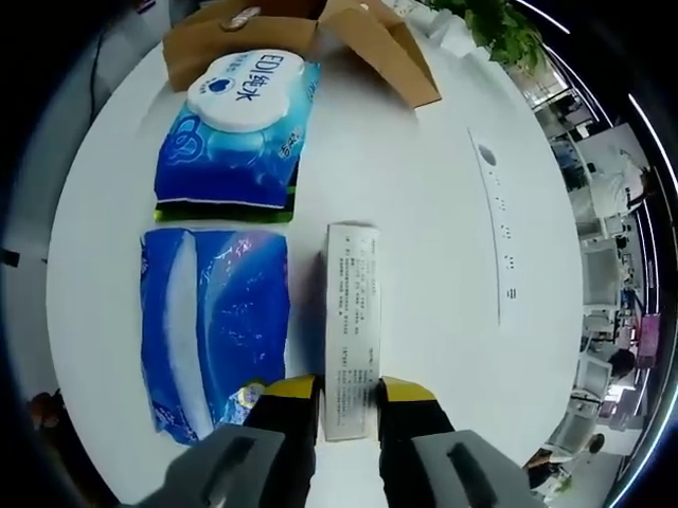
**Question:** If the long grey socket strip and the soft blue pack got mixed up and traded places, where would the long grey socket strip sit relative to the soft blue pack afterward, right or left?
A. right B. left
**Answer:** B.

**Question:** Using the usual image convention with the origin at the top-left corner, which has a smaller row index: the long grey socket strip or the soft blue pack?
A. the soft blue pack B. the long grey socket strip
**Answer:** B.

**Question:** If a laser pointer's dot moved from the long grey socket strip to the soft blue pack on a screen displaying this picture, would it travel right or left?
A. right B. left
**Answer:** B.

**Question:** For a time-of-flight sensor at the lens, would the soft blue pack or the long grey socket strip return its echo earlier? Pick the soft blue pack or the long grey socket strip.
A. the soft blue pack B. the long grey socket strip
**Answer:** A.

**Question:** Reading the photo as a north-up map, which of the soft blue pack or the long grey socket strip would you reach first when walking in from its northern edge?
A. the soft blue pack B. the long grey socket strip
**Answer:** B.

